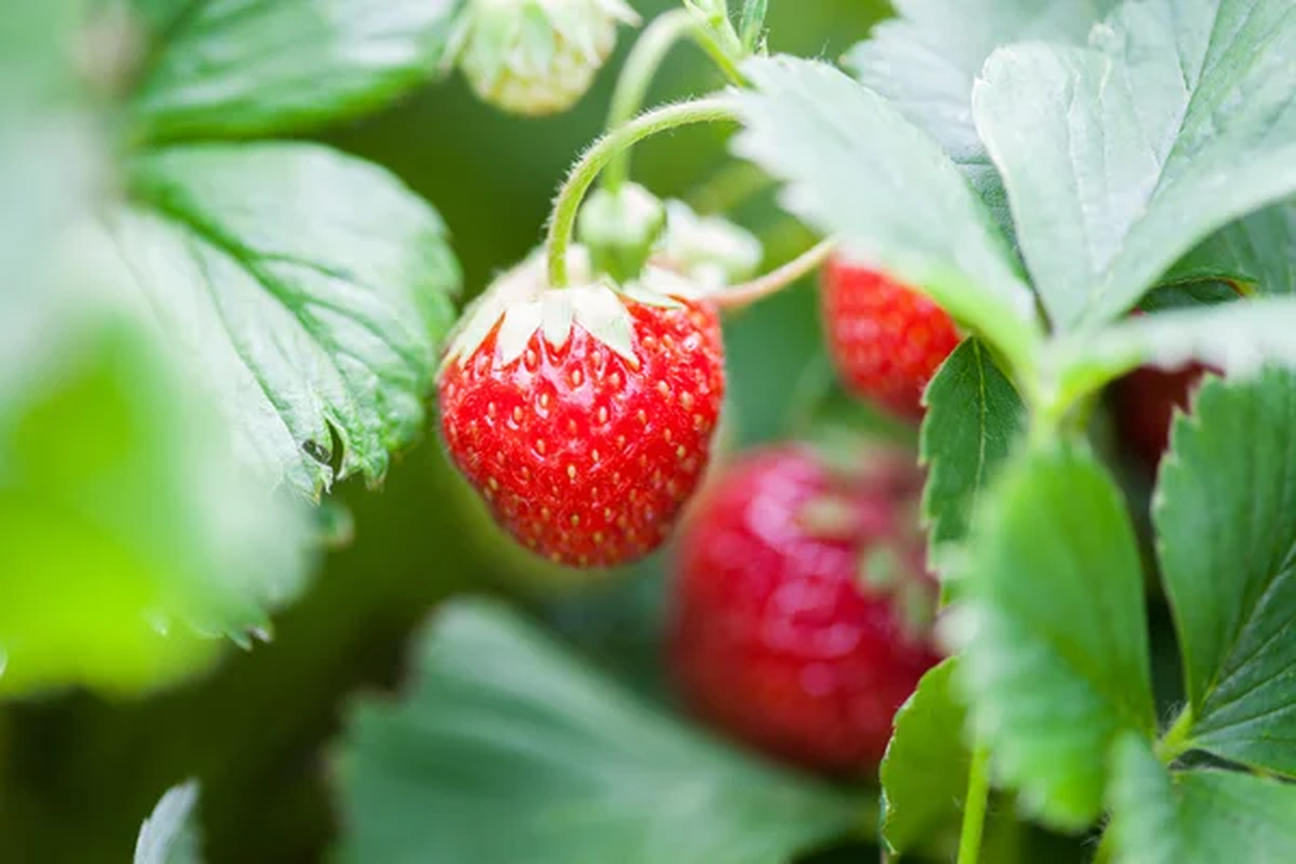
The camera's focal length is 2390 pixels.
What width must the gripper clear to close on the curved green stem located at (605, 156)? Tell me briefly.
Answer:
Looks like 0.2 cm.
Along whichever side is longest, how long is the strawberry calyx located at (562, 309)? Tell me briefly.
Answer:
2.3 cm end to end.
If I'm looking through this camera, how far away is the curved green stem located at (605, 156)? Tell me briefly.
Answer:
It's about 21.7 cm away.
